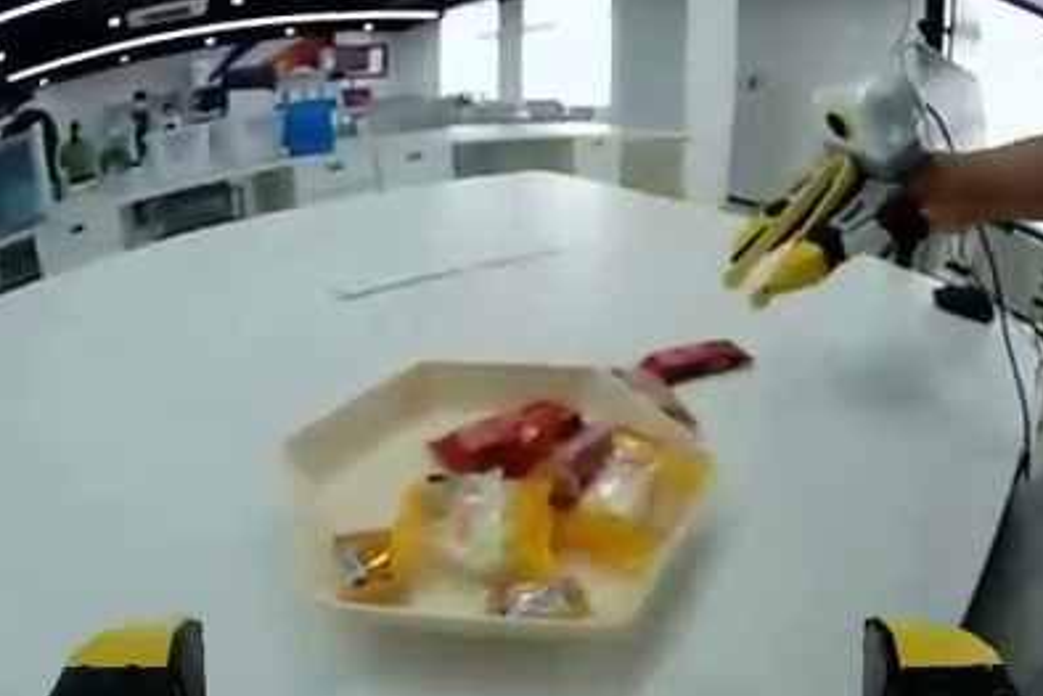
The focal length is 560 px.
Question: Scanning the photo bottom row first and moving up, which gets encountered earlier, the yellow packet at column 639, row 498 or the red snack bar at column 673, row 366?
Answer: the yellow packet

Question: Subtracting the camera distance of the yellow packet at column 639, row 498 from that of the red snack bar, is the result negative or positive?
Answer: positive

Question: If a photographer sorted just the yellow packet at column 639, row 498 and the red snack bar into near and far layers, would the red snack bar go in the background or the foreground?
Answer: the background

